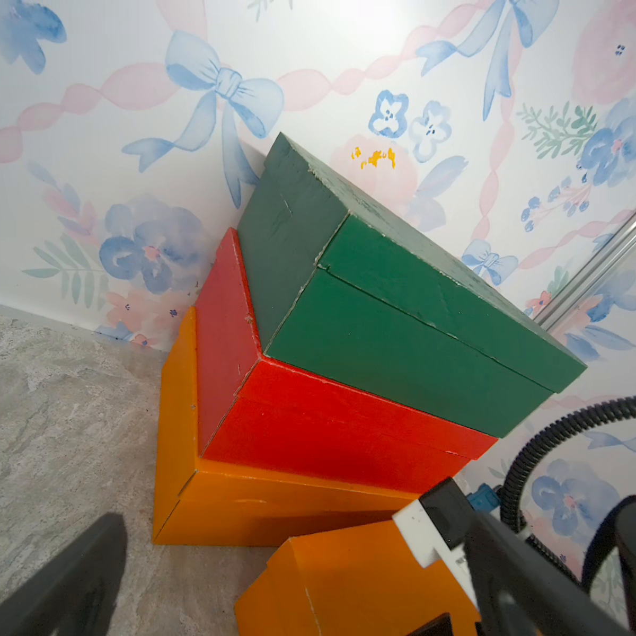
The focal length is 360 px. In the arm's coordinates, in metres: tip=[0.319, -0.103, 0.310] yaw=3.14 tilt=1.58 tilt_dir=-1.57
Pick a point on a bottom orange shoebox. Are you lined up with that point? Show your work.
Bottom orange shoebox: pixel (219, 504)
Where the gripper would land, going straight down: below the image
Error right in the image: about 0.042 m
Error up in the image: about 0.172 m
Image right, in the arm's axes = (cos(yaw), sin(yaw)) = (cos(3.14), sin(3.14)) = (-1.000, 0.002)
Image up, in the arm's axes = (-sin(yaw), cos(yaw)) = (-0.002, -1.000)
Move = error right * image right + error up * image up = 0.042 * (-1.000, 0.002) + 0.172 * (-0.002, -1.000) = (-0.042, -0.172) m
Target = tip + move = (0.319, -0.103) + (-0.042, -0.172) = (0.277, -0.275) m
Length of the move = sqrt((-0.042)^2 + (-0.172)^2) = 0.177 m
Lined up (within 0.02 m)? 0.177 >= 0.02, so no
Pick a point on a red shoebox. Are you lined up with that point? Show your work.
Red shoebox: pixel (282, 418)
Where the gripper would land, going straight down: below the image
Error right in the image: about 0.047 m
Error up in the image: about 0.178 m
Image right, in the arm's axes = (cos(yaw), sin(yaw)) = (cos(3.14), sin(3.14)) = (-1.000, 0.002)
Image up, in the arm's axes = (-sin(yaw), cos(yaw)) = (-0.002, -1.000)
Move = error right * image right + error up * image up = 0.047 * (-1.000, 0.002) + 0.178 * (-0.002, -1.000) = (-0.047, -0.178) m
Target = tip + move = (0.319, -0.103) + (-0.047, -0.178) = (0.272, -0.281) m
Length of the move = sqrt((-0.047)^2 + (-0.178)^2) = 0.184 m
Lined up (within 0.02 m)? 0.184 >= 0.02, so no
